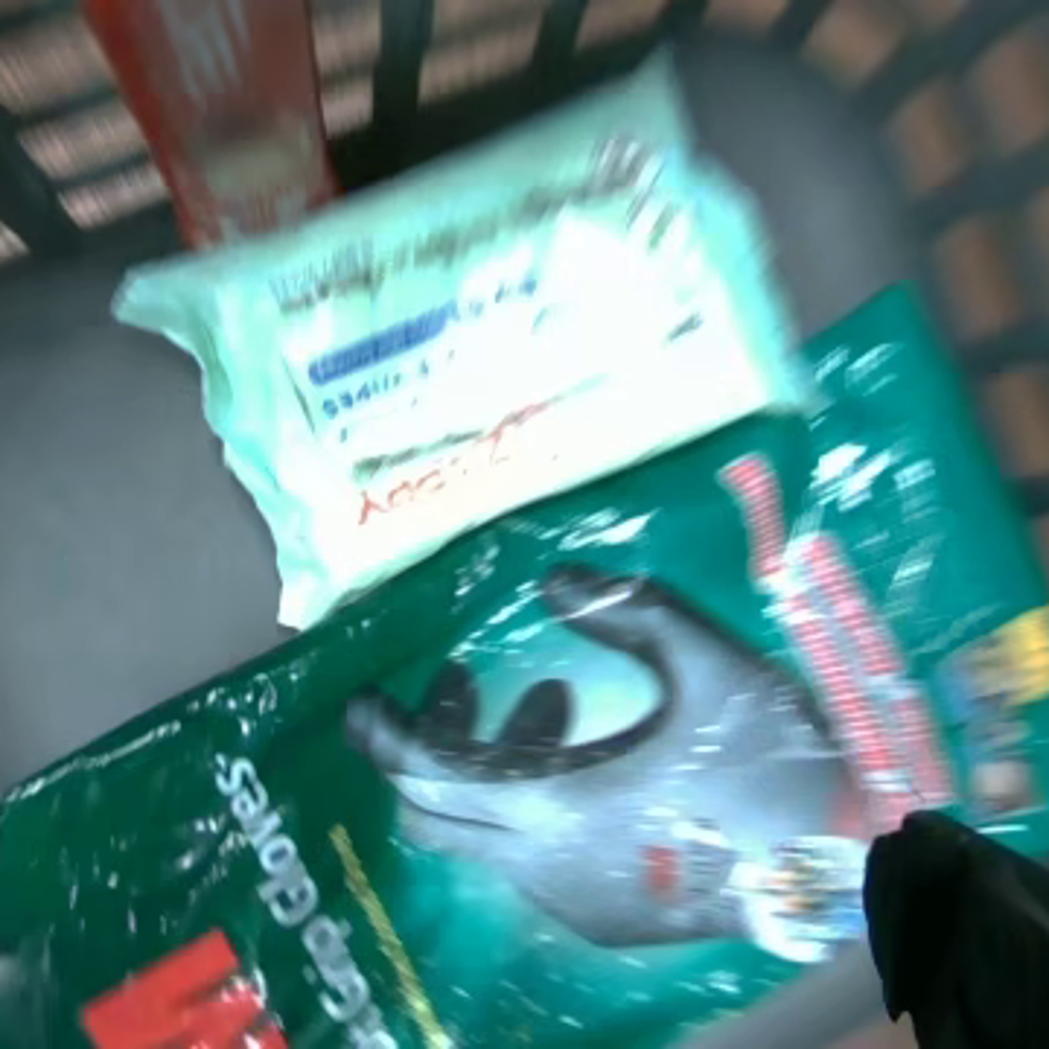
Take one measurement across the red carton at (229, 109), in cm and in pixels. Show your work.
True size ≈ 2.7 cm
Opposite edges: (139, 124), (318, 96)
Size in the image = √((318 - 139)² + (124 - 96)²) = 181 px
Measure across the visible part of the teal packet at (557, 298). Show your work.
True size ≈ 11.3 cm
Opposite edges: (226, 445), (753, 212)
Size in the image = √((753 - 226)² + (445 - 212)²) = 576 px
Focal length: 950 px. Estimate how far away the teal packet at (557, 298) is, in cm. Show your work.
Distance from the camera = focal length · true size / size in the image = 950 · 11.3 / 576 = 18.6 cm
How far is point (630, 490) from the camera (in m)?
0.191
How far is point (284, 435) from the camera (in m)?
0.180
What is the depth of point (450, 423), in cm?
17.9
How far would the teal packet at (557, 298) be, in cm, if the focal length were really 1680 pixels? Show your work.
Distance from the camera = focal length · true size / size in the image = 1680 · 11.3 / 576 = 33.0 cm
